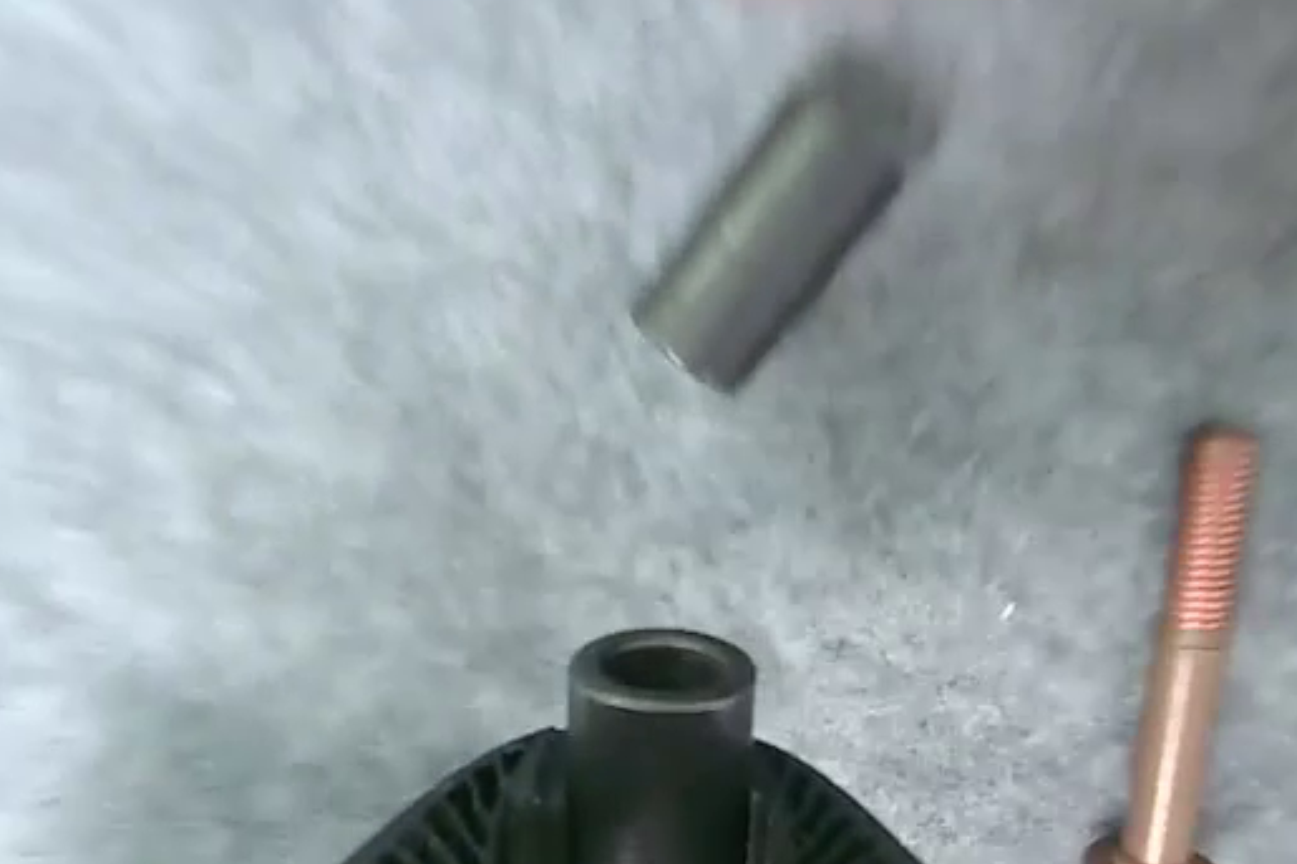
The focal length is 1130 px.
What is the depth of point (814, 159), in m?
0.133
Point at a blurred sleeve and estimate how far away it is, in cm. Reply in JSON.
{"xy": [779, 220], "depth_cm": 13.6}
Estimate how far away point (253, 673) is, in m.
0.179
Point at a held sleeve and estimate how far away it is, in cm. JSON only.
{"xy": [661, 711], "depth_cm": 10.9}
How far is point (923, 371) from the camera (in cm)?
15.7
